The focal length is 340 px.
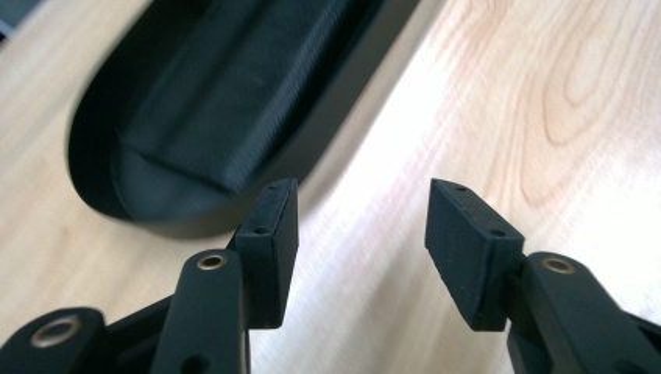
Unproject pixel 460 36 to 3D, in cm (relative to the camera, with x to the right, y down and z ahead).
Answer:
(6.9, -8.0, 17.9)

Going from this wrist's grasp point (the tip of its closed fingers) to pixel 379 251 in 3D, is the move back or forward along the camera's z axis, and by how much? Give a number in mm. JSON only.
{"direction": "forward", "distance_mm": 33}

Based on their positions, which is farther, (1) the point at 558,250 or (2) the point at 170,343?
(1) the point at 558,250

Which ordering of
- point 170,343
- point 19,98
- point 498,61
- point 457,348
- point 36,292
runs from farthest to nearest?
point 19,98 > point 36,292 > point 498,61 > point 457,348 > point 170,343

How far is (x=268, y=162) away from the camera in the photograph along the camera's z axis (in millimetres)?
164

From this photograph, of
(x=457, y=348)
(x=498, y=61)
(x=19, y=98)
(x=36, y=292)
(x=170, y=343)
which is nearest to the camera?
(x=170, y=343)

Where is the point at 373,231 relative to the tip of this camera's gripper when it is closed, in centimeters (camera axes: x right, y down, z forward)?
(0.9, 1.2, 3.7)

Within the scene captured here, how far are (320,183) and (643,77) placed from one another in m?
0.148

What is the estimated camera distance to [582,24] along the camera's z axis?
0.162 metres

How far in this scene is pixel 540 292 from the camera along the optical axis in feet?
0.204

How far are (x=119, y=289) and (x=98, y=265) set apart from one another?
2.2cm

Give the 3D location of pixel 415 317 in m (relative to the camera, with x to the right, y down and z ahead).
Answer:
(0.033, 0.051, 0.133)

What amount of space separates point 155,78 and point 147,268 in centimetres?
12.8

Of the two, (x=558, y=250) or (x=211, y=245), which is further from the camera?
(x=211, y=245)

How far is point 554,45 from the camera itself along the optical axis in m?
0.162

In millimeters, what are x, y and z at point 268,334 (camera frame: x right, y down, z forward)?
(-27, 63, 145)

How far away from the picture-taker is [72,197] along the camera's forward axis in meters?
0.212

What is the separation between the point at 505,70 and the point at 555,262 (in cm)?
12.6

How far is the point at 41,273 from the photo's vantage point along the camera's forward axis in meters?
0.194

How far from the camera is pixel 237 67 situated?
185 mm

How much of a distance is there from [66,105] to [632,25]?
1.155ft

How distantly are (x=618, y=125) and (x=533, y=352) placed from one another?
12.5 centimetres

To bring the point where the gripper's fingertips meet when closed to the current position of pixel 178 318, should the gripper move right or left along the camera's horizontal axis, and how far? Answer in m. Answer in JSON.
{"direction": "left", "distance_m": 0.034}

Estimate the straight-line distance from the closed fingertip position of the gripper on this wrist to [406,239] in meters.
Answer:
0.042

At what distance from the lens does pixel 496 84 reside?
0.532 ft

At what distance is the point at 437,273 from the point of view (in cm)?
13.7

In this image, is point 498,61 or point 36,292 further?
point 36,292
